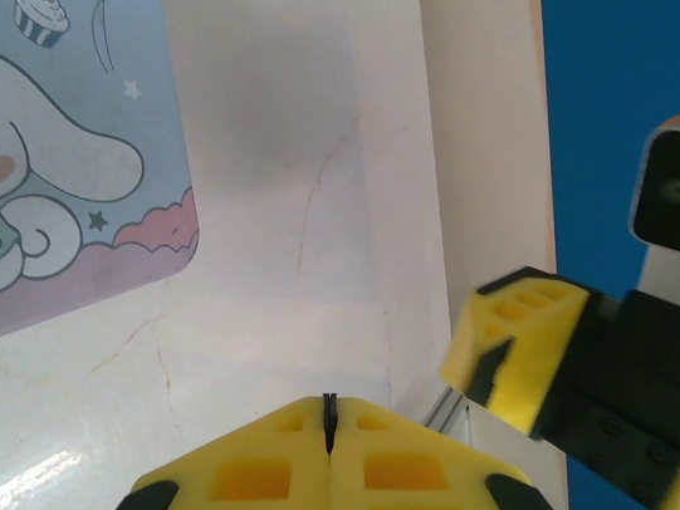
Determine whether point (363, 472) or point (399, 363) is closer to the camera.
Point (363, 472), I think.

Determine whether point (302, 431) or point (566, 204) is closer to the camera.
Point (302, 431), I think.

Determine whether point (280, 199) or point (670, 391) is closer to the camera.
Point (670, 391), I think.

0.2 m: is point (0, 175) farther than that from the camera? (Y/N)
N.

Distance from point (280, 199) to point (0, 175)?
It's about 0.226 m.

